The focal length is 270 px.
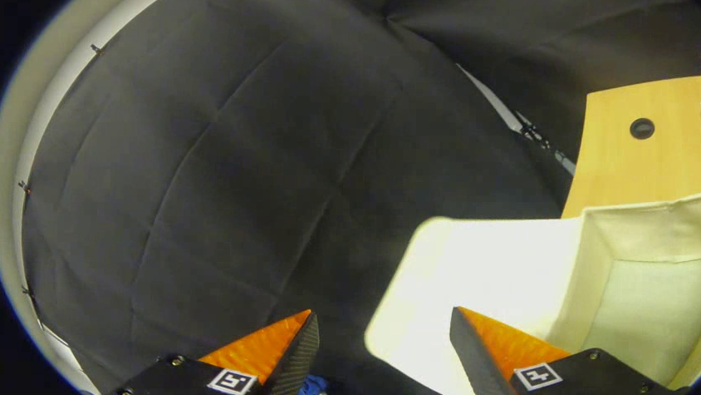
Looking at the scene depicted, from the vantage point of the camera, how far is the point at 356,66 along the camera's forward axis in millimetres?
664

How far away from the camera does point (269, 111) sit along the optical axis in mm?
618

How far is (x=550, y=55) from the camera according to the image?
443 mm

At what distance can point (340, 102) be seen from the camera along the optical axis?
661 mm

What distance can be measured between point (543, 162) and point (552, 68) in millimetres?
464

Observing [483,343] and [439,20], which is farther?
[439,20]

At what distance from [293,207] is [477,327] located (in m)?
0.571

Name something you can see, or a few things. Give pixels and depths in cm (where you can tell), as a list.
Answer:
- cream fabric storage box (654, 303)
- black cloth wall (243, 170): 60.2 cm
- light wooden desk (625, 162)

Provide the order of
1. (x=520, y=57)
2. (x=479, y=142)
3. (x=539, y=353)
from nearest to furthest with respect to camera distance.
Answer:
1. (x=539, y=353)
2. (x=520, y=57)
3. (x=479, y=142)

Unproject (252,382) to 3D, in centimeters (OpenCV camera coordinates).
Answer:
(-3.4, 6.6, 6.3)

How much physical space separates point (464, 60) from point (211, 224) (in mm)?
866

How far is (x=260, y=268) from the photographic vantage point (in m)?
0.609

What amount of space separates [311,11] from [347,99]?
1.170 feet

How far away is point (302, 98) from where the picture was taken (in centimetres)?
63.8

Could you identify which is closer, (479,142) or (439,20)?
(439,20)

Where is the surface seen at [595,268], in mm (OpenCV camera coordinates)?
(275, 91, 206)

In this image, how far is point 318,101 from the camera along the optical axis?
65.0 centimetres

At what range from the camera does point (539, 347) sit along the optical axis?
0.074 meters
